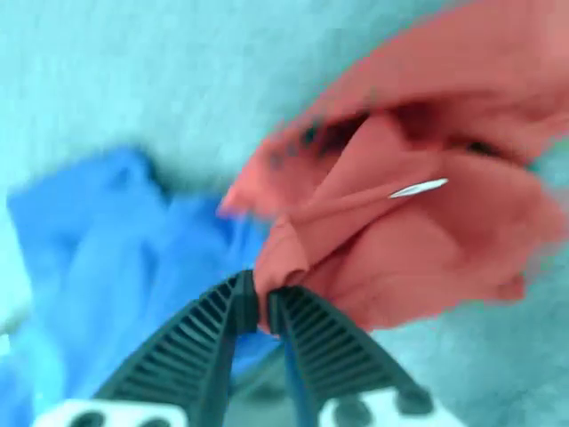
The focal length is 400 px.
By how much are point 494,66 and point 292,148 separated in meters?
0.103

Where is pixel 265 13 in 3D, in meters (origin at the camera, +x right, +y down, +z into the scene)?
(-0.011, -0.130, 0.261)

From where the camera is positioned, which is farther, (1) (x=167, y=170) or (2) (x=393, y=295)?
(1) (x=167, y=170)

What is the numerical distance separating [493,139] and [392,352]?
0.456 feet

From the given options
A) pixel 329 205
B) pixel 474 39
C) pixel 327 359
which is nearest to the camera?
pixel 327 359

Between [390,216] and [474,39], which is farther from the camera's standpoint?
[474,39]

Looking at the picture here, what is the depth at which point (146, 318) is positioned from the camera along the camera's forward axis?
0.786 feet

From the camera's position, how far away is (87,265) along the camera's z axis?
0.831 ft

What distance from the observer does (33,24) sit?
0.964ft

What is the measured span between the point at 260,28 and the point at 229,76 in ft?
0.118

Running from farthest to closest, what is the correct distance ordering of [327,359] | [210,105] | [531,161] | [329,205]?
[210,105] > [531,161] > [329,205] > [327,359]

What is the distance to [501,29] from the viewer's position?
7.40 inches

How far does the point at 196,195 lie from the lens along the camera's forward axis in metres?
0.272

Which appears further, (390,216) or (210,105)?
(210,105)

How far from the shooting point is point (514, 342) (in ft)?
0.786

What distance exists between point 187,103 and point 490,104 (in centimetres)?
18.4

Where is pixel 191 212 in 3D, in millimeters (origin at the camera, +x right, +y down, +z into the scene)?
(-55, -2, 242)

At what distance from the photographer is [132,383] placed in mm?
84

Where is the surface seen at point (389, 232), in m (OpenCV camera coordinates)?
(0.042, 0.007, 0.158)

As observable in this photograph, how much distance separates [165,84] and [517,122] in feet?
0.703

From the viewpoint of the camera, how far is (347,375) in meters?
0.085

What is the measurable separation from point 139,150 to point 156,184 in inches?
1.05

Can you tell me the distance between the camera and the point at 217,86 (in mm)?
268
